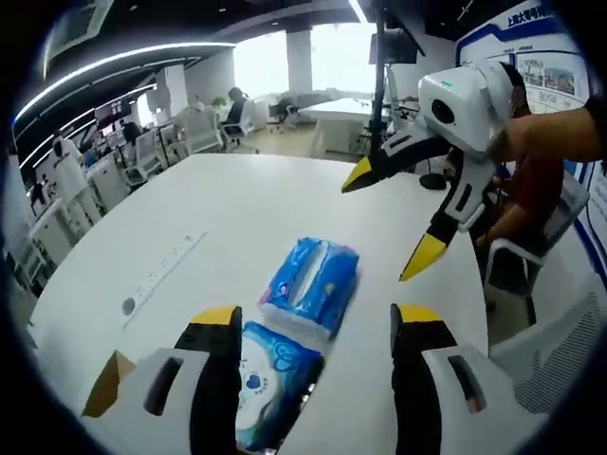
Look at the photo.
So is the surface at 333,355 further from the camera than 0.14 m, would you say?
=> yes
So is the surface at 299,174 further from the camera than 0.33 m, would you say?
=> yes
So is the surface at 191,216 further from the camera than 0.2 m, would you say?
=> yes
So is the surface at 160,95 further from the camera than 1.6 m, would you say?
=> yes
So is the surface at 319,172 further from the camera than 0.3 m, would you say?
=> yes
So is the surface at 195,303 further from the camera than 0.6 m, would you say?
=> no
